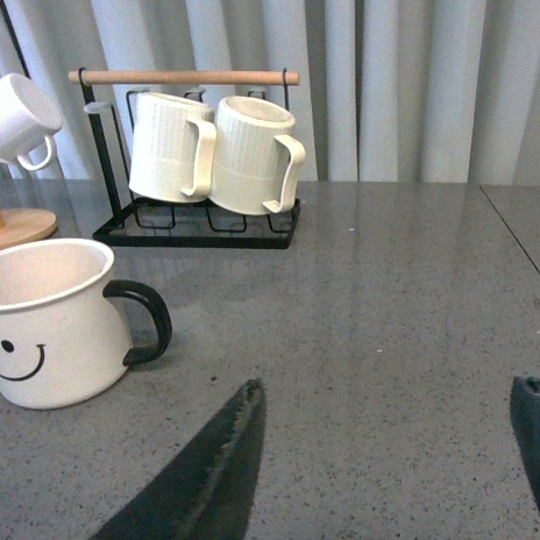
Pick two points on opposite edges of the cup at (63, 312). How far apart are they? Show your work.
Real span ~ 11.6 cm
Edges: (29, 244), (103, 390)
Apparent span = sqrt((103 - 29)**2 + (390 - 244)**2) = 164 px
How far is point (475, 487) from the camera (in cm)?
25.8
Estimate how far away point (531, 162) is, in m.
0.76
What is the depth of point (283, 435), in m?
0.29
